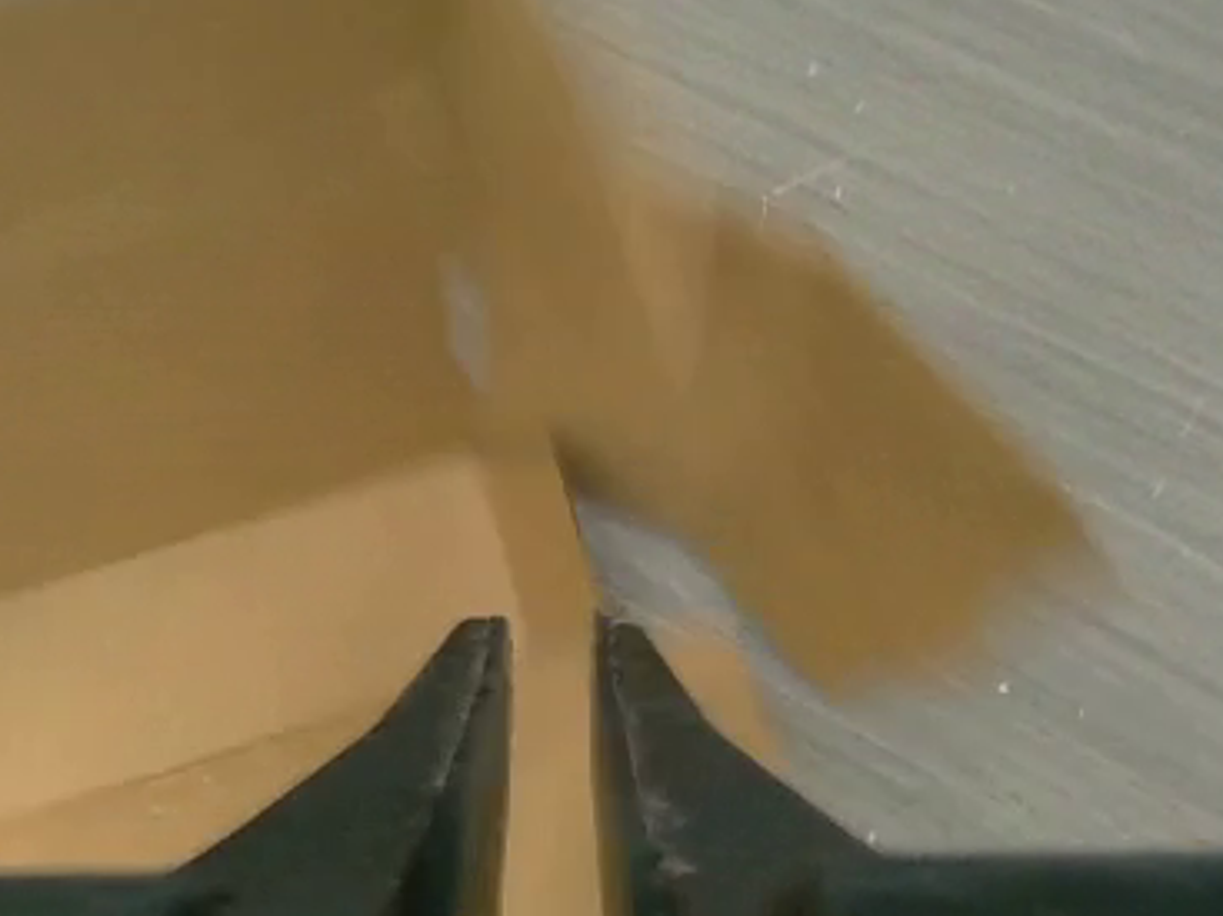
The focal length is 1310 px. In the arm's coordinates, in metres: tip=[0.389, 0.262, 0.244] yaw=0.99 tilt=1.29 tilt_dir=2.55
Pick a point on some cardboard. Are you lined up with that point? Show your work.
Cardboard: at (18, 464)
Going straight down, the gripper lands at: (541, 885)
Gap right in the picture ~ -0.161 m
Gap up in the picture ~ 0.123 m
Picture right, in the arm's axes = (cos(yaw), sin(yaw)) = (cos(0.99), sin(0.99)) = (0.549, 0.836)
Picture up, in the arm's axes = (-sin(yaw), cos(yaw)) = (-0.836, 0.549)
Move = gap right * picture right + gap up * picture up = -0.161 * (0.549, 0.836) + 0.123 * (-0.836, 0.549) = (-0.191, -0.067) m
Goal = tip + move = (0.389, 0.262) + (-0.191, -0.067) = (0.198, 0.195) m
Length of the move = sqrt((-0.191)**2 + (-0.067)**2) = 0.202 m
Lined up (within 0.02 m)? 0.202 >= 0.02, so no
